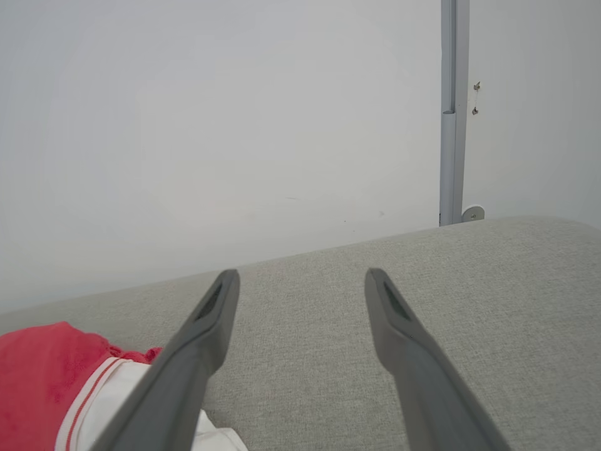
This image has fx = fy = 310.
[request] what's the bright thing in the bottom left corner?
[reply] it's a bunched-up piece of fabric, maybe a garment.
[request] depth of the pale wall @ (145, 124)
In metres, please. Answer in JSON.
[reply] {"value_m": 0.453}
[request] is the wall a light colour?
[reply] yes, it's pale.
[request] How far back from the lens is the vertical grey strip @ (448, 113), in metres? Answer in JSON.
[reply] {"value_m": 0.522}
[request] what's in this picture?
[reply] a gripper's two grey fingers are in front of a grey fabric surface, with some red and white cloth at the lower left and a pale wall behind.
